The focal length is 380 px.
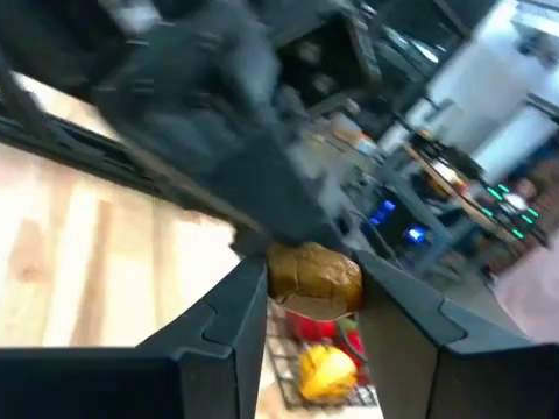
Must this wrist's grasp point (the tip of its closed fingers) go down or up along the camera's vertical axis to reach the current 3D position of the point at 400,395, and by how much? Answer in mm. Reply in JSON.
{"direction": "down", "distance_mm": 18}

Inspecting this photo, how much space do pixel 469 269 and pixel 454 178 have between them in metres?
0.862

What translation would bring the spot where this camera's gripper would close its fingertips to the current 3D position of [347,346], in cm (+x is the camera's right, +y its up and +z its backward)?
(6.9, -14.4, -34.2)

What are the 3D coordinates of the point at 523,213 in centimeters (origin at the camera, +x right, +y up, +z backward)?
(213.1, -3.6, -328.0)

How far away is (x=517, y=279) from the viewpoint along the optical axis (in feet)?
12.262

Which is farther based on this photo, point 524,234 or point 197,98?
point 524,234

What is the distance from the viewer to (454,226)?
319.1 centimetres

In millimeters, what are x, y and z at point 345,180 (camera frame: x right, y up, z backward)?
(743, 323, -4299)

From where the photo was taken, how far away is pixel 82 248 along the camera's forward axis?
1.284ft

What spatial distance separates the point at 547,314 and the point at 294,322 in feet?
12.918

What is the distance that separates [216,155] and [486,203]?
370.4 centimetres

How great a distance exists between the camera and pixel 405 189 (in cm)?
358.9

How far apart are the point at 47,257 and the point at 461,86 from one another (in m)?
5.431

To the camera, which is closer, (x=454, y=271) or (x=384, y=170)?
(x=454, y=271)

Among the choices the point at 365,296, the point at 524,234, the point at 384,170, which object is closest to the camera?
the point at 365,296

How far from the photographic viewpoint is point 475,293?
401.0cm

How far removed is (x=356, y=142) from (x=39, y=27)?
5486 mm

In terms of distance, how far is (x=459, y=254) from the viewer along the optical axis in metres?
3.505

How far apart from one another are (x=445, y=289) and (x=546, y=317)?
0.916 meters

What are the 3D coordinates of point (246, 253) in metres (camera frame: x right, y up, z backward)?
(-0.015, -0.019, -0.170)

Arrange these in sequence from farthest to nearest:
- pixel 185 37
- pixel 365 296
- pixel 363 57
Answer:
pixel 363 57 > pixel 185 37 > pixel 365 296

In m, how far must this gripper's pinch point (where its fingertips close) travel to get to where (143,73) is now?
0.078

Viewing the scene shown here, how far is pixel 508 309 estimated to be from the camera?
3724 millimetres

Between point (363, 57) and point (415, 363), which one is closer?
point (415, 363)

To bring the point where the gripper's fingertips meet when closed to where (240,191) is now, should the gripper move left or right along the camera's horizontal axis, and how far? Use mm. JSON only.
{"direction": "left", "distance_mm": 22}

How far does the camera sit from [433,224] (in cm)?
318.7

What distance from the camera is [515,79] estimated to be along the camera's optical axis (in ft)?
15.001
